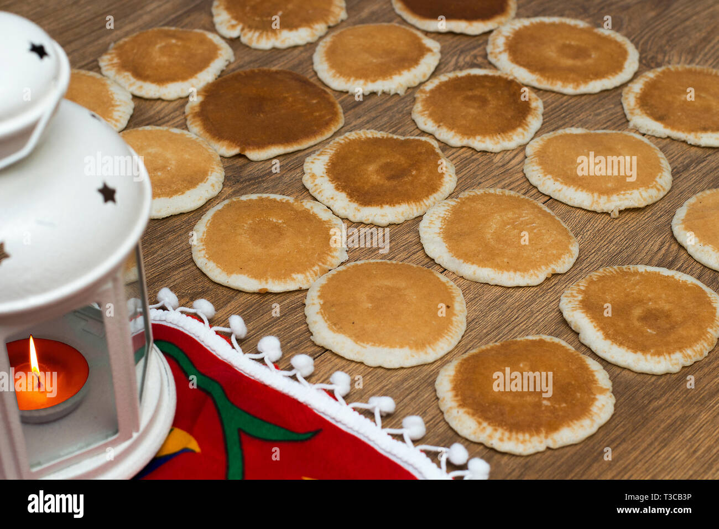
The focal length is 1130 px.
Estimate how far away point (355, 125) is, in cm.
68.5
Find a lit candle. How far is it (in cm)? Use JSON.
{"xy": [47, 378], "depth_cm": 48.8}
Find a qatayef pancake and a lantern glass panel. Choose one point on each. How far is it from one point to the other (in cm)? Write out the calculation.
Qatayef pancake: at (525, 395), depth ≈ 53.0 cm
Lantern glass panel: at (137, 315), depth ≈ 48.5 cm
Difference across the image ≈ 17.7 cm
Depth difference = 53.0 - 48.5 = 4.5 cm
Total distance = √(difference across the image² + depth difference²) = √(17.7² + 4.5²) = 18.3 cm
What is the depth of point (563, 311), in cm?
57.3
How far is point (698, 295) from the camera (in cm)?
57.9
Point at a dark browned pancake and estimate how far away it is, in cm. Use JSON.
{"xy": [262, 113], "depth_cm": 68.1}
